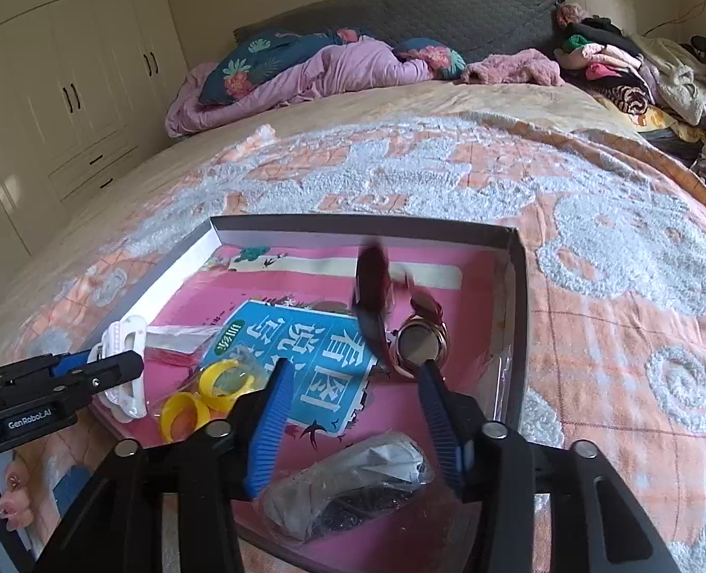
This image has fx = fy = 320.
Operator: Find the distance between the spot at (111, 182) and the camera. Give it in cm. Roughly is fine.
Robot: 177
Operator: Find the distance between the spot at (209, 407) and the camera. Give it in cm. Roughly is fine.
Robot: 17
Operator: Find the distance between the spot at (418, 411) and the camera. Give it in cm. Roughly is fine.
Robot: 16
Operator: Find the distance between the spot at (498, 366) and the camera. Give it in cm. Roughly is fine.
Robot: 13
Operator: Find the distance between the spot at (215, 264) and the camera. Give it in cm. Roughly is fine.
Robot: 32
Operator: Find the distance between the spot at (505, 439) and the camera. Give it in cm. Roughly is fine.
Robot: 7
